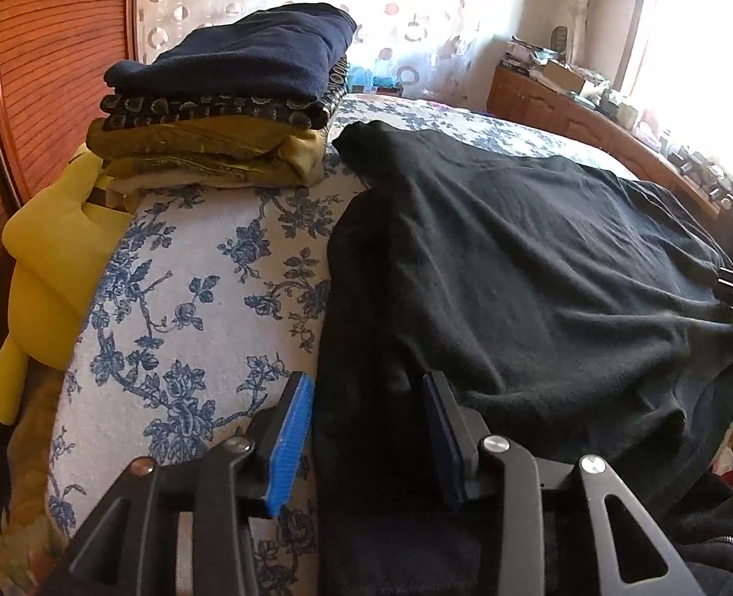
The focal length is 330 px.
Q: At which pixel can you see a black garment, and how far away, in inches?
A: x=523, y=272, 6.3 in
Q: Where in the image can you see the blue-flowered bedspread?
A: x=193, y=305
